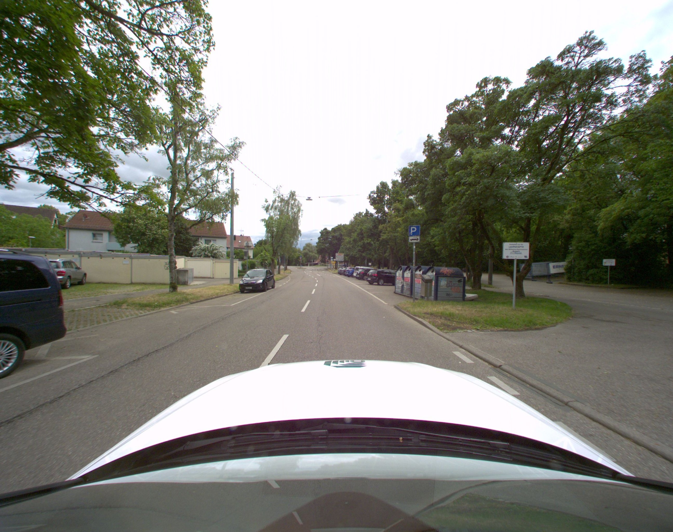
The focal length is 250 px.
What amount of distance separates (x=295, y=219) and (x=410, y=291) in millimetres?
32638

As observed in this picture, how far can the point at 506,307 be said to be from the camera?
7920 mm

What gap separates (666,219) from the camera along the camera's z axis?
18.8m

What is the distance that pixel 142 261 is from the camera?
736 inches

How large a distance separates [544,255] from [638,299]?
21487 millimetres

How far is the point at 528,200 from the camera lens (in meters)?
9.45

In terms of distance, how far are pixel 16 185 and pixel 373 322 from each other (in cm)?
1072

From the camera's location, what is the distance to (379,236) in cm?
3514

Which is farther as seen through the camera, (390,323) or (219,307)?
(219,307)

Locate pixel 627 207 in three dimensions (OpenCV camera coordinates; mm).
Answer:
(19567, -3836, 17188)

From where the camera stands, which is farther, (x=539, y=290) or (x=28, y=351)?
(x=539, y=290)

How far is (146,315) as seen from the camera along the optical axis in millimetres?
9012

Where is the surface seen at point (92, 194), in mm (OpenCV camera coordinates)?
(-8048, -2226, 8140)

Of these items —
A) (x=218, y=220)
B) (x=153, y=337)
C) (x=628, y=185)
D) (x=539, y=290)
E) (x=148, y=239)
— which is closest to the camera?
(x=153, y=337)

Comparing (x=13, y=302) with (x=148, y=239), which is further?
(x=148, y=239)

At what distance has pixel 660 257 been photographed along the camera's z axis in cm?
2151

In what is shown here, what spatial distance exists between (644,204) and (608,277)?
5.89m

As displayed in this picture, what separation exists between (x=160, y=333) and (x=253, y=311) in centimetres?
312

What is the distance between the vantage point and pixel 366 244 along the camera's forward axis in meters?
50.6

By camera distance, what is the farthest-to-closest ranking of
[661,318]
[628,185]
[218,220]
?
[628,185]
[218,220]
[661,318]

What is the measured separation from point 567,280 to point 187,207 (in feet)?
105

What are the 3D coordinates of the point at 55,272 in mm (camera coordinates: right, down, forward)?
(-5149, 149, 4538)

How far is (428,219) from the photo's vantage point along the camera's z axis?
17101 millimetres
